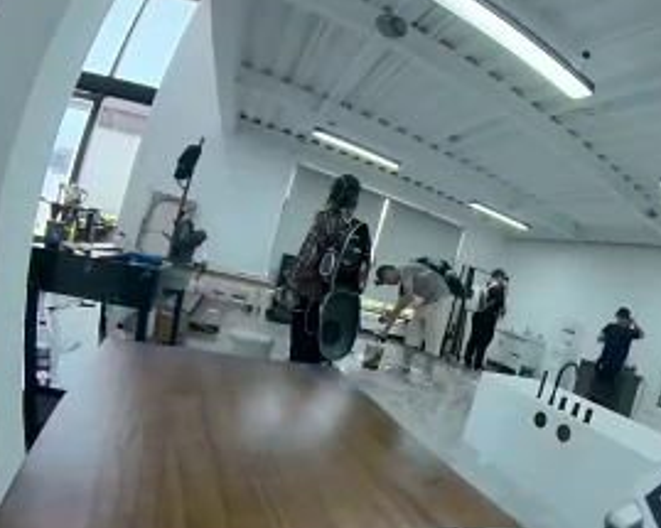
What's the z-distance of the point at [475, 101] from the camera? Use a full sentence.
The point at [475, 101] sits 10.4 feet from the camera.
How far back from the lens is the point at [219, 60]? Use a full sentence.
The point at [219, 60] sits 11.9 feet from the camera.
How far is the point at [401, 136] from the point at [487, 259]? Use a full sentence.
In the real scene, the point at [401, 136] and the point at [487, 259] are separated by 6.3 feet, point to point.
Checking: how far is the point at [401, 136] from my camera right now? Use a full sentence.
From the viewpoint of this photo, the point at [401, 136] is 14.7 feet away.
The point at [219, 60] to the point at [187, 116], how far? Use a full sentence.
The estimated distance from the point at [187, 116] to the point at [219, 60] is 7.3 feet.
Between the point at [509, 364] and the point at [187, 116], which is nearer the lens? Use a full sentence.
The nearer to the camera, of the point at [187, 116] and the point at [509, 364], is the point at [509, 364].
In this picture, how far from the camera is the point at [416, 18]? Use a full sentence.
The distance from the camera to the point at [416, 18] is 8.1 feet.
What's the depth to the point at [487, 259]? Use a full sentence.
The camera's distance to the point at [487, 259] comes out to 15.2 feet.
